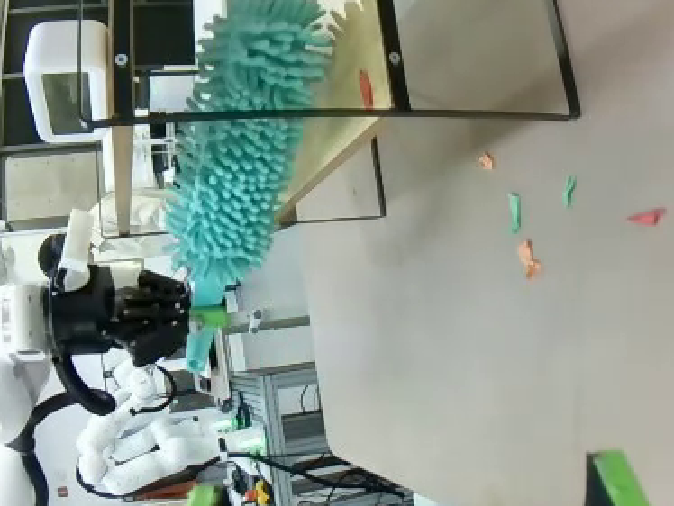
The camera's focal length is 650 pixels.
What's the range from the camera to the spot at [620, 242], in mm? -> Approximately 444 millimetres.
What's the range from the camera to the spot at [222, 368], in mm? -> Approximately 2331 millimetres.
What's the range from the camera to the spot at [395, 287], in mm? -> Approximately 839 millimetres.
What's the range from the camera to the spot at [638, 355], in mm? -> Approximately 434 millimetres.
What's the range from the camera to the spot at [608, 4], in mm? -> Approximately 429 millimetres.
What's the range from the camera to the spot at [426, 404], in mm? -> Approximately 775 millimetres.
